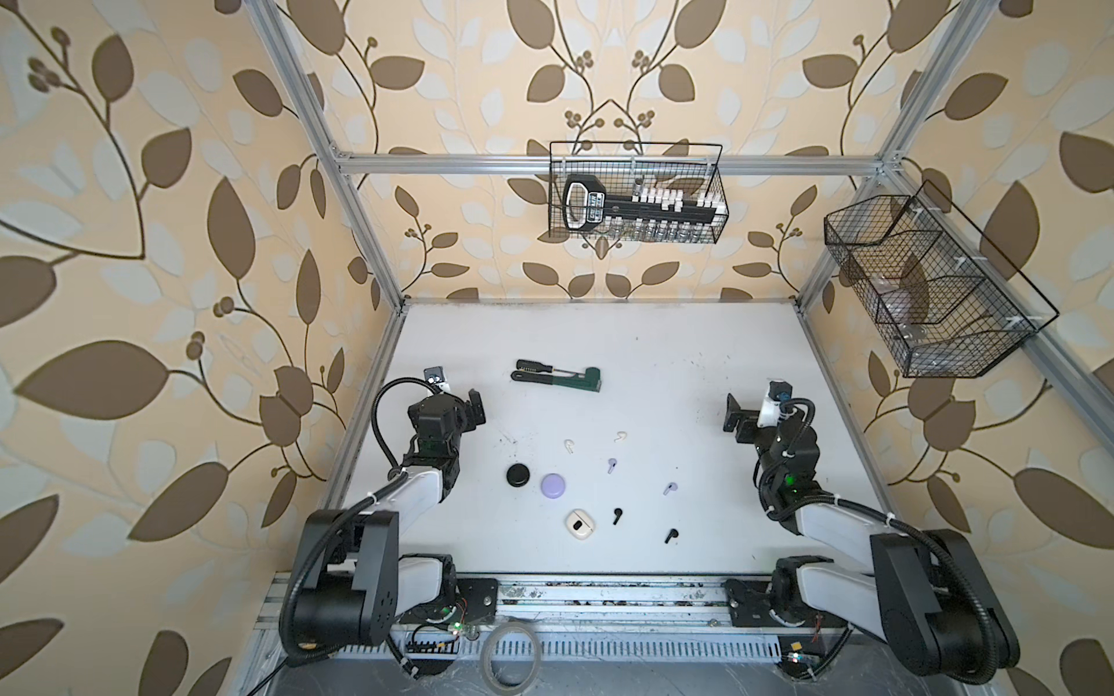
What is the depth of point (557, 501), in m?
0.871
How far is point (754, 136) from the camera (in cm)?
89.7
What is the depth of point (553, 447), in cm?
94.4
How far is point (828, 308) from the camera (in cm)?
116.7
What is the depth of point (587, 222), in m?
0.884
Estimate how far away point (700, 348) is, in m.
1.118
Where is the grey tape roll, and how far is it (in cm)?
(520, 628), 69.0 cm
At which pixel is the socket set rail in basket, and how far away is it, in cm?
(648, 211), 84.6 cm
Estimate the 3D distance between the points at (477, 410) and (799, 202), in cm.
87.7
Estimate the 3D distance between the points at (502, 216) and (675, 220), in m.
0.424
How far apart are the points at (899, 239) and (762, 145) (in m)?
0.333
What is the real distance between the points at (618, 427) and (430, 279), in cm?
67.4
